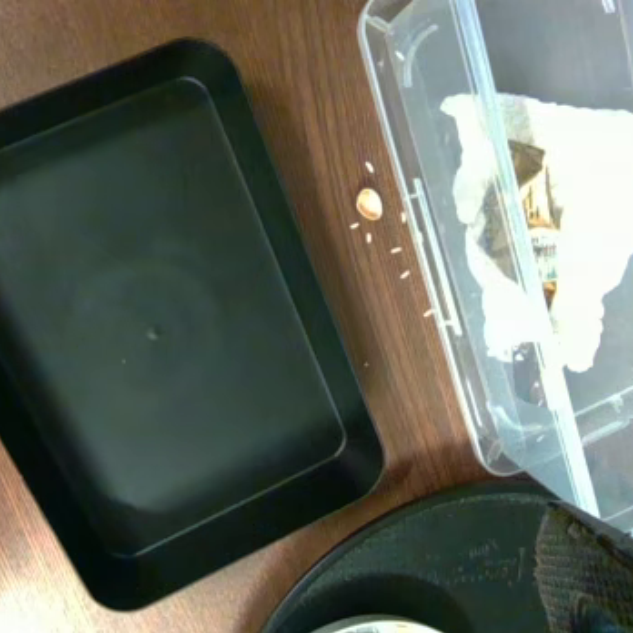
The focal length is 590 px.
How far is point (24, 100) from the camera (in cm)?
28.7
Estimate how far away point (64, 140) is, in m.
0.320
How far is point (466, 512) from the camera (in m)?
0.411
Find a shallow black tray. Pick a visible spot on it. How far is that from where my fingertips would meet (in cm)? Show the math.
Where the fingertips would meet: pixel (250, 538), depth ~ 9.5 cm
Shallow black tray: pixel (84, 219), depth ~ 32.9 cm
Forward = object depth - fingertip depth = 32.9 - 9.5 = 23.4 cm
Right of the fingertips ~ -9.5 cm
Down from the fingertips ~ -9.5 cm
Distance = sqrt(forward**2 + right**2 + down**2) = sqrt(23.4**2 + (-9.5)**2 + (-9.5)**2) = 27.0 cm
